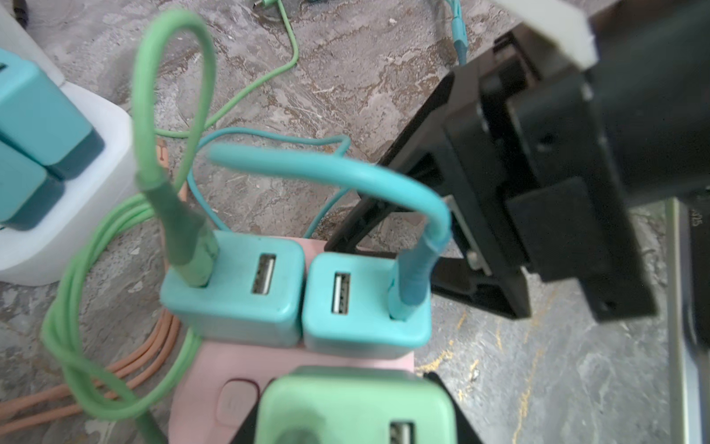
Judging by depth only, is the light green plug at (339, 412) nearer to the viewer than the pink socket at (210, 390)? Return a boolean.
true
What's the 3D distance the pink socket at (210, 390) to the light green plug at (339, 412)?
approx. 0.087m
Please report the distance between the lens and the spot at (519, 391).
approx. 0.163m
